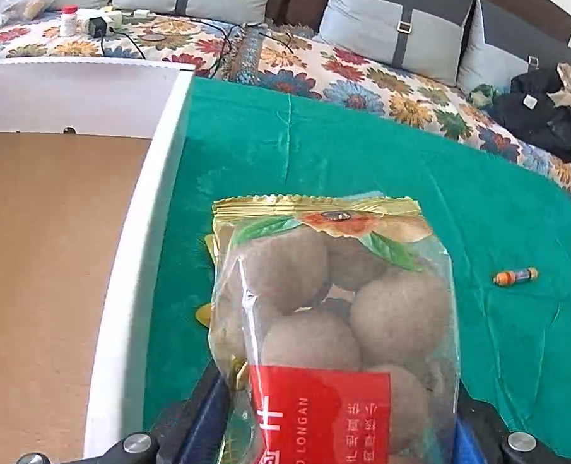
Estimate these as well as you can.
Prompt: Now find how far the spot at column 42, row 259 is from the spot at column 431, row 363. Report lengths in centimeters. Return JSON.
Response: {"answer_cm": 34.0}

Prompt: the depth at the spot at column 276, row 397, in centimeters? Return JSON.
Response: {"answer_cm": 8.1}

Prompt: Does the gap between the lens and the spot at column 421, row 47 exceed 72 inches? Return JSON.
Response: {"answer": false}

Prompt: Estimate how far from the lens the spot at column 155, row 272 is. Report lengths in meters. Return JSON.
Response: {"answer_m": 0.308}

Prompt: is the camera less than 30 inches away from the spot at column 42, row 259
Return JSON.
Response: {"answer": true}

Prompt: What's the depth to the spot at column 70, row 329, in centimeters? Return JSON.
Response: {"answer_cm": 26.9}

